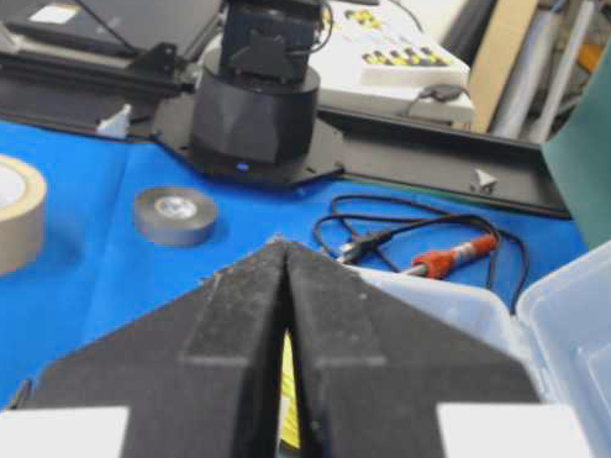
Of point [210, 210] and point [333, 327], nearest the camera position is point [333, 327].
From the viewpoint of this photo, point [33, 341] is 20.8 inches away.
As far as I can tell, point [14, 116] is 31.3 inches from the camera.
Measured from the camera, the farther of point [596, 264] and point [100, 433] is point [596, 264].
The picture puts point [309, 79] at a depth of 30.1 inches.
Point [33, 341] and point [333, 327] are 18.2 inches apart.
